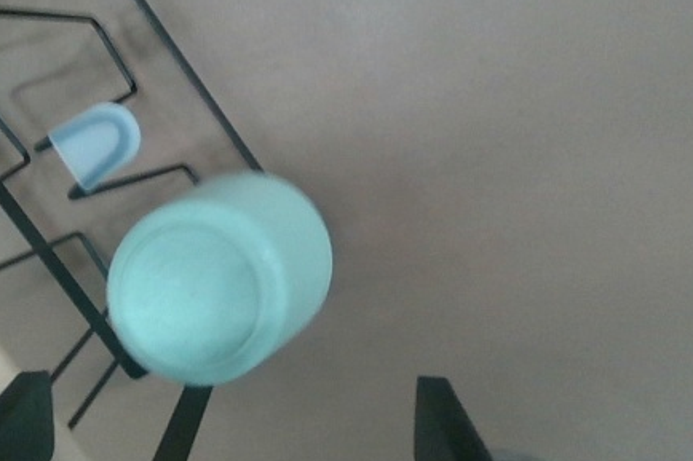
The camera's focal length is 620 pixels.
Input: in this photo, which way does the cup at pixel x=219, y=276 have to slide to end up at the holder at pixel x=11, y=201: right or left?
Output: Left
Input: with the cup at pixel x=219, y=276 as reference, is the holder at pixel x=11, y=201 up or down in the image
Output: Up
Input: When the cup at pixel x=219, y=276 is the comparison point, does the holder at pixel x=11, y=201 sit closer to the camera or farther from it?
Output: Farther
